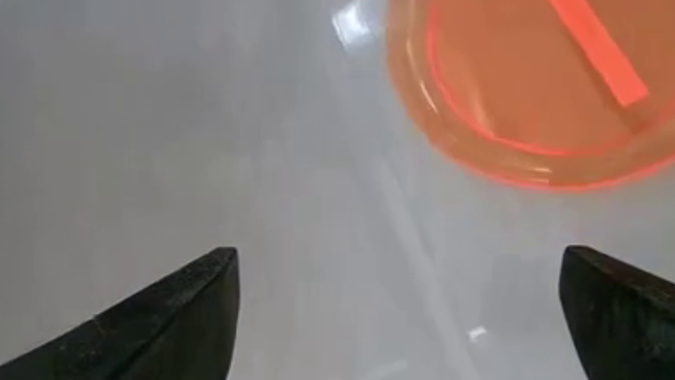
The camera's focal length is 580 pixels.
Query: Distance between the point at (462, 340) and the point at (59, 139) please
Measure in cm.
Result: Straight line: 27.7 centimetres.
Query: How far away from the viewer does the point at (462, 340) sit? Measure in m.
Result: That's 0.254 metres.
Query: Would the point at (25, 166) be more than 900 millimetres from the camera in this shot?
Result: no
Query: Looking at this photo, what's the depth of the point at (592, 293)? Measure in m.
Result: Around 0.095 metres.
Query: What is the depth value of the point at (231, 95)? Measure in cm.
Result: That's 32.0 centimetres.
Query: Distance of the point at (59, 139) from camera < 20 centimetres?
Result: no
